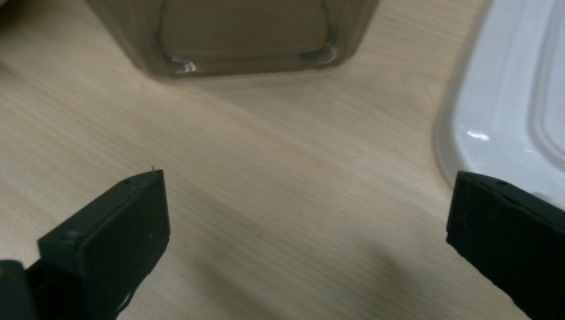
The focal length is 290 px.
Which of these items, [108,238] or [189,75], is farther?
[189,75]

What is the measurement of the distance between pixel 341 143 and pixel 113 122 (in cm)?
11.0

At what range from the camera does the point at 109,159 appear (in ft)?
0.426

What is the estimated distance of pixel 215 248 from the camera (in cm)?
11.3

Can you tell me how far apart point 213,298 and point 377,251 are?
0.065 metres

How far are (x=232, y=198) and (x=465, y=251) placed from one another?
0.277 ft

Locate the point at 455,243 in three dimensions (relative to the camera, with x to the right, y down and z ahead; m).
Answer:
(0.049, 0.024, 0.082)

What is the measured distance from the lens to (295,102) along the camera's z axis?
0.147 meters

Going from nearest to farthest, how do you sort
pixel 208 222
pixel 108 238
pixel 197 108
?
pixel 108 238
pixel 208 222
pixel 197 108

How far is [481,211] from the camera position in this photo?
0.072 m

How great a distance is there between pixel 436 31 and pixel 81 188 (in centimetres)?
20.7

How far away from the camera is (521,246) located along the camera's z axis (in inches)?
2.48

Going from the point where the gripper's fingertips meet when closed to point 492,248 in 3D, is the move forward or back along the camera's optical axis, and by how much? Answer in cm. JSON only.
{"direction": "back", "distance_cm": 4.2}

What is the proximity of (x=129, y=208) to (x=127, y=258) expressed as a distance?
1.1cm

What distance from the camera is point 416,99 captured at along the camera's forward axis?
0.492ft

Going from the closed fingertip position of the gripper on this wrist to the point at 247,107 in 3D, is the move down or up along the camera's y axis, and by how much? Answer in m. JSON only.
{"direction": "up", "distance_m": 0.033}

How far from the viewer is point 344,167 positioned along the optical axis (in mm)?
131

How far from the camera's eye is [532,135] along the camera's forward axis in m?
0.133

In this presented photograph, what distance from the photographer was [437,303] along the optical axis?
0.348ft

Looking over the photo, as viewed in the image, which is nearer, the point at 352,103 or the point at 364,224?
the point at 364,224

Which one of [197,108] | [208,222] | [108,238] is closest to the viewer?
[108,238]

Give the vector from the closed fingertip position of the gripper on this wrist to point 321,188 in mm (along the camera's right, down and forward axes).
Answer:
(8, 6, 14)

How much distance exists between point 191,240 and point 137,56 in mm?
92

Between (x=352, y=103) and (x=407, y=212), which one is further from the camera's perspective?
(x=352, y=103)

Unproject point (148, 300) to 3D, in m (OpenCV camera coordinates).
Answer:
(-0.048, 0.051, 0.104)

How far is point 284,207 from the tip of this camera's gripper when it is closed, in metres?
0.018

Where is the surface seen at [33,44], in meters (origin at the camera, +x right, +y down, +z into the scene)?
(-0.139, -0.065, 0.162)
